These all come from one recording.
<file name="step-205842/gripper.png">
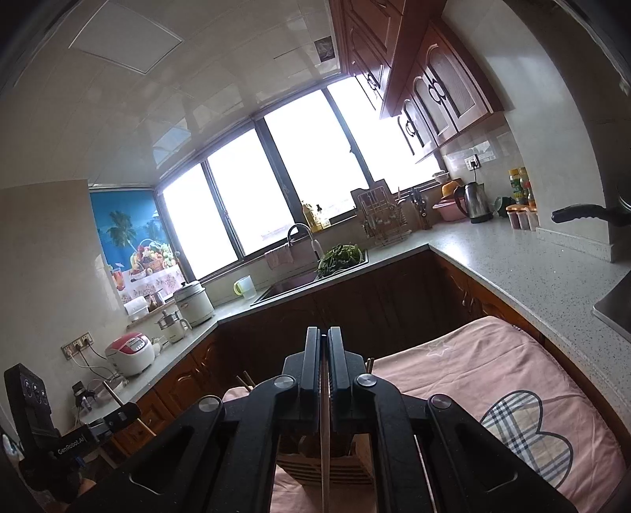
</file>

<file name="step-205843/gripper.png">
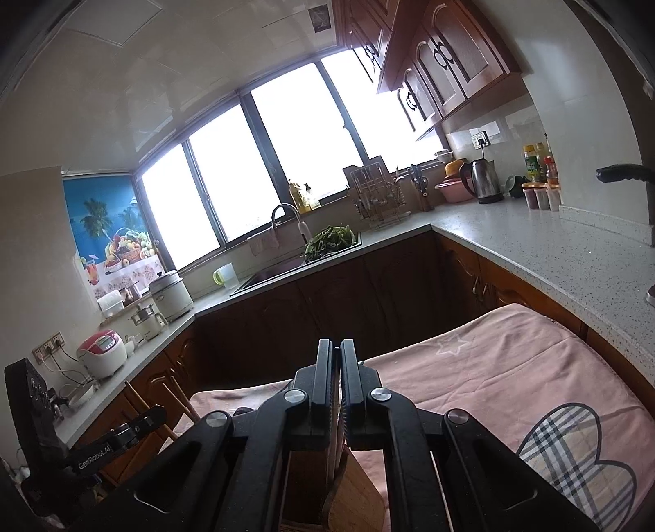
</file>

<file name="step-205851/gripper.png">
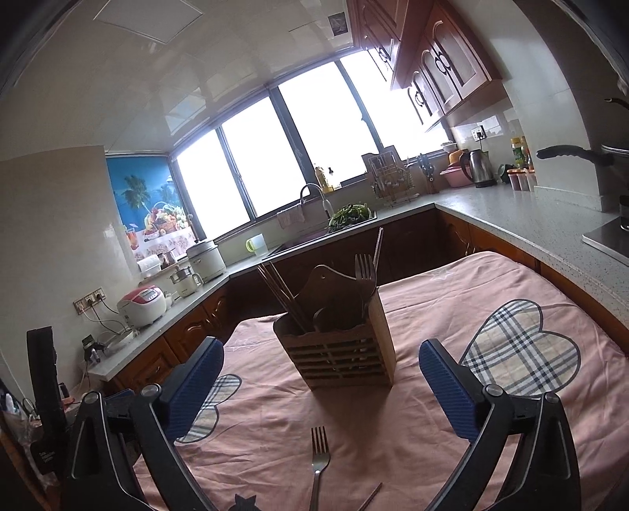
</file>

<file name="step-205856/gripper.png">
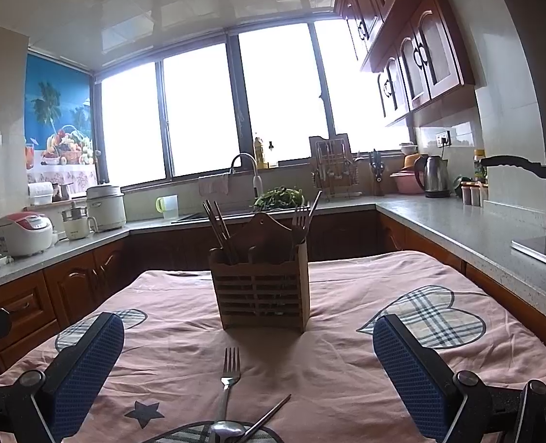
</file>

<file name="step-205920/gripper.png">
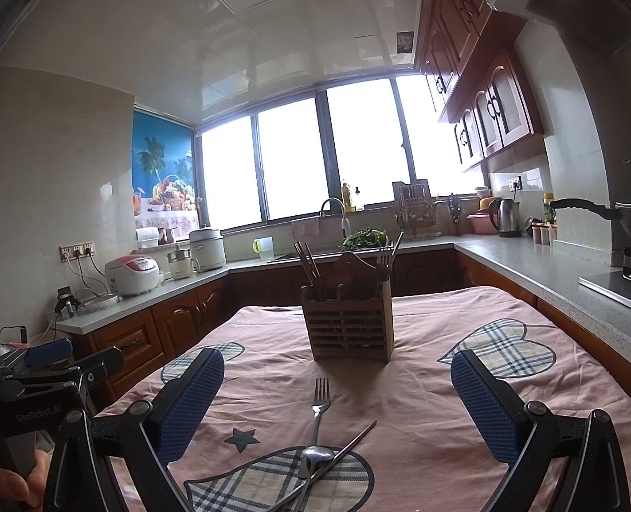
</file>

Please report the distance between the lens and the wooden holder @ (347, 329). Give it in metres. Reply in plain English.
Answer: The wooden holder @ (347, 329) lies at roughly 0.45 metres from the camera.
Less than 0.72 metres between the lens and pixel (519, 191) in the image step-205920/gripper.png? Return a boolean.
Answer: False
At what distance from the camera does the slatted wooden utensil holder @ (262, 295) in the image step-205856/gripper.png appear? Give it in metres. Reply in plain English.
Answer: The distance from the camera to the slatted wooden utensil holder @ (262, 295) in the image step-205856/gripper.png is 0.46 metres.
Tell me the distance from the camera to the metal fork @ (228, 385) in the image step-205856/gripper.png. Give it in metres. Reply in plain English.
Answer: The metal fork @ (228, 385) in the image step-205856/gripper.png is at a depth of 0.32 metres.
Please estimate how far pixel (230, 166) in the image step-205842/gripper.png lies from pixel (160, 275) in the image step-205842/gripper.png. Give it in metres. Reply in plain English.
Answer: The real-world distance between pixel (230, 166) in the image step-205842/gripper.png and pixel (160, 275) in the image step-205842/gripper.png is approximately 1.22 metres.
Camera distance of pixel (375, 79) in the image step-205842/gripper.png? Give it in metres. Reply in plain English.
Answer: Pixel (375, 79) in the image step-205842/gripper.png is at a depth of 1.12 metres.
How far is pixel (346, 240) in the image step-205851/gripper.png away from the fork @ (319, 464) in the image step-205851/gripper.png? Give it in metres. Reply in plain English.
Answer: The distance from pixel (346, 240) in the image step-205851/gripper.png to the fork @ (319, 464) in the image step-205851/gripper.png is 1.24 metres.
